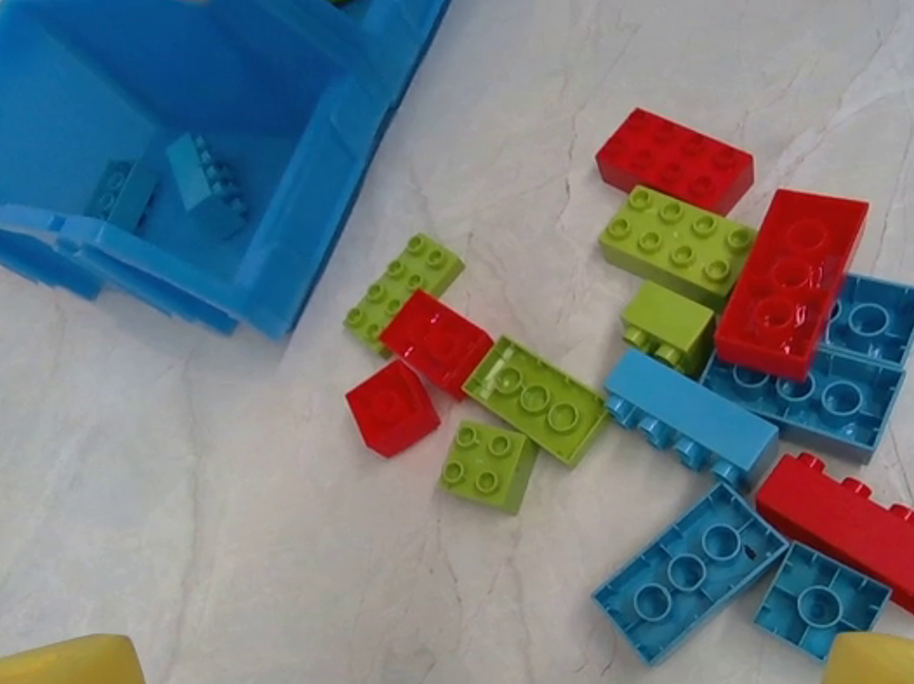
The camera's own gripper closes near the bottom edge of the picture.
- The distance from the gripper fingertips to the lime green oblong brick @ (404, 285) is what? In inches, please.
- 10.9 in.
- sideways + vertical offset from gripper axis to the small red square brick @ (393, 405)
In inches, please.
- It's 1.5 in to the left and 2.4 in down in the gripper's frame.
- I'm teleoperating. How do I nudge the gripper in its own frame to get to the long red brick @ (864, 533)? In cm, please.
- In the end effector's own frame, reaching the long red brick @ (864, 533) takes a move of 12.2 cm to the right, 5.6 cm down and 10.7 cm forward.
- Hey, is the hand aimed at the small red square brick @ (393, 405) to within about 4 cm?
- No.
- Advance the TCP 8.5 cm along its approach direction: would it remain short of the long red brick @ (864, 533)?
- Yes.
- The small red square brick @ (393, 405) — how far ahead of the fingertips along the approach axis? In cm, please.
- Roughly 21.2 cm ahead of the tips.
